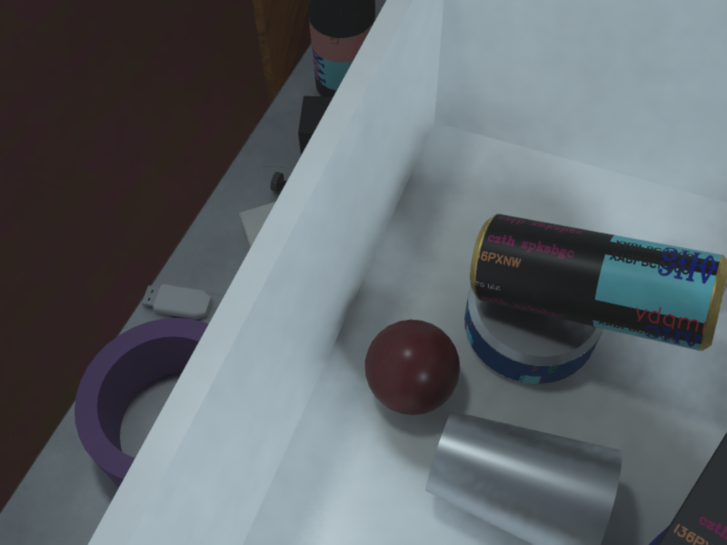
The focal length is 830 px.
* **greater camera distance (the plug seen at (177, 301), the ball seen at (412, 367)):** the plug
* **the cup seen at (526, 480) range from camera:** 42.4 cm
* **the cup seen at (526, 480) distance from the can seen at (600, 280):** 11.3 cm
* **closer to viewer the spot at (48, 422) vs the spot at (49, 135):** the spot at (48, 422)
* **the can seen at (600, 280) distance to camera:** 44.3 cm
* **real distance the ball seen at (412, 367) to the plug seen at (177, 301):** 17.6 cm
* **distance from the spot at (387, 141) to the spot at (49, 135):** 110.6 cm
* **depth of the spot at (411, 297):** 55.1 cm
